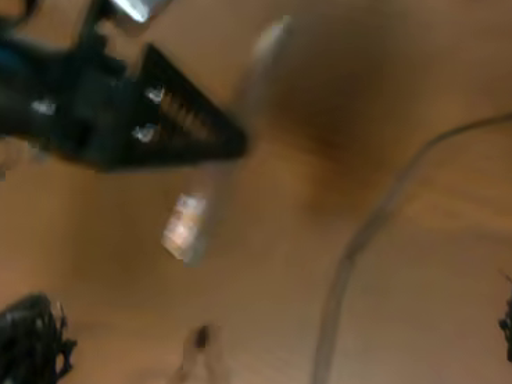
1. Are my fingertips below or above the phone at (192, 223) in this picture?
Below
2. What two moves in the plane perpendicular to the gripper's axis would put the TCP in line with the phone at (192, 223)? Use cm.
Left 4.6 centimetres, down 7.9 centimetres
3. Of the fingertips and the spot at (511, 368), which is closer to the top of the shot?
The fingertips
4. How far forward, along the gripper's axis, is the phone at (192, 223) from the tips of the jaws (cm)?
15.4 centimetres
